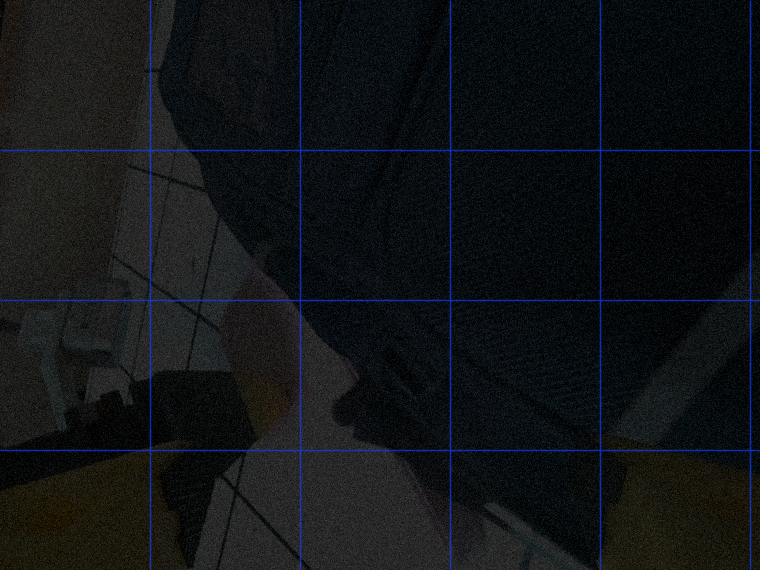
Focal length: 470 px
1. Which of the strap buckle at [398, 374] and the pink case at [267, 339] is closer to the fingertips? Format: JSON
{"value": "strap buckle"}
